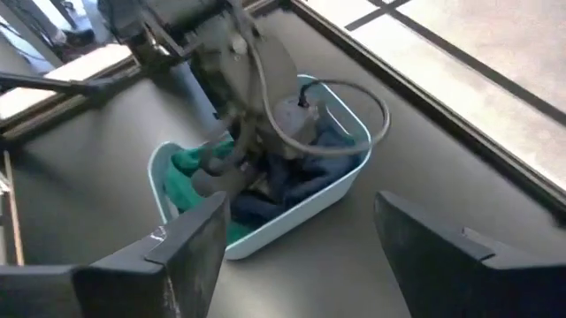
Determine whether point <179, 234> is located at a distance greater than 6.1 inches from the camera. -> No
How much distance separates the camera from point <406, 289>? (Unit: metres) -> 0.086
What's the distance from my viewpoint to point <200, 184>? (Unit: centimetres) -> 30.3
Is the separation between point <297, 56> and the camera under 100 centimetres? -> Yes
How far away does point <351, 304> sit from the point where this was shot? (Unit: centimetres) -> 38.6
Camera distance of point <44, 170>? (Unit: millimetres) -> 566
